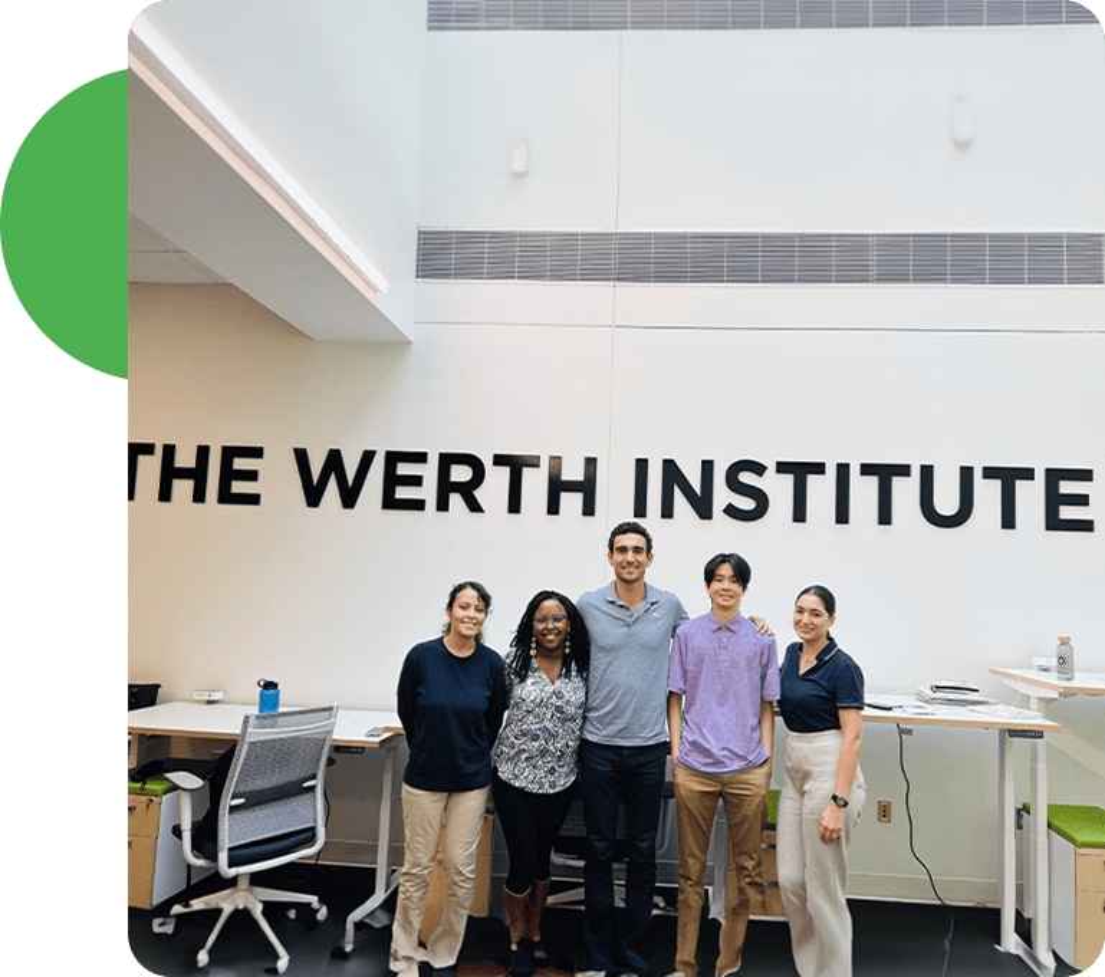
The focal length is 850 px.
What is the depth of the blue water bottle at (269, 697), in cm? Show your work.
Edges: (267, 678), (268, 713)
Real size: about 18.4 cm
Size in the image = sqrt((268 - 267)^2 + (713 - 678)^2) = 35 px
Distance from the camera = focal length * real size / size in the image = 850 * 18.4 / 35 = 446.9 cm
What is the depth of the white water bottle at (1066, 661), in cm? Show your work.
Edges: (1065, 635), (1065, 681)
Real size: about 21.9 cm
Size in the image = 681 - 635 = 46 px
Distance from the camera = focal length * real size / size in the image = 850 * 21.9 / 46 = 404.7 cm
